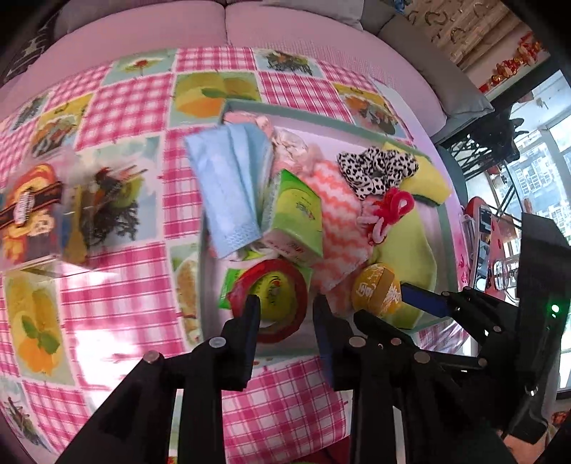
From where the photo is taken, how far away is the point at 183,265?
16.6 centimetres

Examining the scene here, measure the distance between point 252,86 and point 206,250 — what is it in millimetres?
232

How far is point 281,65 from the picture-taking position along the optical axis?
269mm

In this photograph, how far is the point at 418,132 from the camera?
33.7 centimetres

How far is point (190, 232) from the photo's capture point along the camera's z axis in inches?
6.86

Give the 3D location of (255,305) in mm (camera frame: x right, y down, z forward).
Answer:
(-15, 31, 110)

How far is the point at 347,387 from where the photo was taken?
66 millimetres

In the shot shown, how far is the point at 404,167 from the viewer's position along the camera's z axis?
0.176m

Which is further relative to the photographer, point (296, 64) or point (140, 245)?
point (296, 64)

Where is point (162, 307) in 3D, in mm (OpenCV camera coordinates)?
(-99, 50, 153)

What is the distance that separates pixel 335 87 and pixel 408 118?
0.575 ft

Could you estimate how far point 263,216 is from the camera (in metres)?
0.145

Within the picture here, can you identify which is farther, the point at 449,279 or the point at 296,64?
the point at 296,64

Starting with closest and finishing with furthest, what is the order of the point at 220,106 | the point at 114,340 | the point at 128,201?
the point at 114,340, the point at 128,201, the point at 220,106

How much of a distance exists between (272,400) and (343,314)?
0.327ft

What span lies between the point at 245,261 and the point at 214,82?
0.810 feet

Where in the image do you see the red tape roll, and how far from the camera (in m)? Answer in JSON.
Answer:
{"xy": [269, 300], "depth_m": 0.155}

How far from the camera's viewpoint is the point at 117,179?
16.1 centimetres
